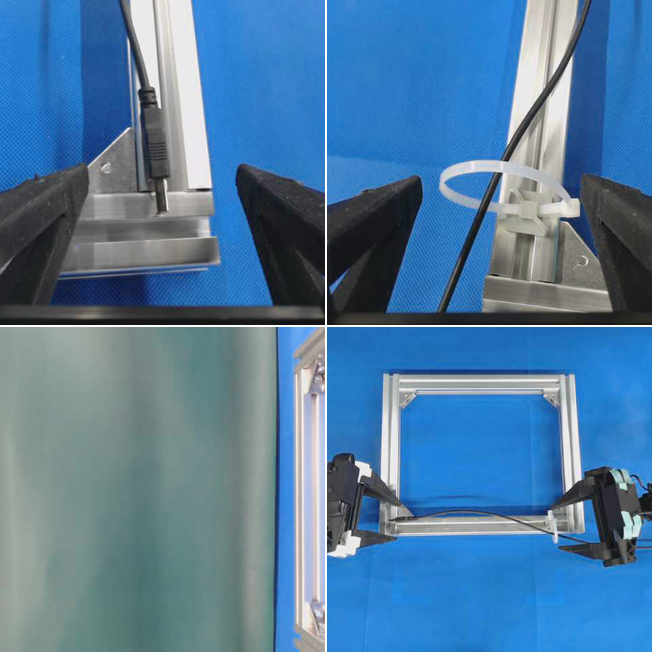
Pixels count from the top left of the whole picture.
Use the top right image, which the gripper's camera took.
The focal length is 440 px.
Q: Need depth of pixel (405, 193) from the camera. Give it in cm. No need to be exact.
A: 14
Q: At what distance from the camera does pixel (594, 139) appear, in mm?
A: 246
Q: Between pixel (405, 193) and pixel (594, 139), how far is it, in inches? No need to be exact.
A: 6
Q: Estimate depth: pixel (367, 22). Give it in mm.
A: 288
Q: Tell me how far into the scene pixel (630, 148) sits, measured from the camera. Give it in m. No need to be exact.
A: 0.24
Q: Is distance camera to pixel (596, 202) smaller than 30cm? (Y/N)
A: Y
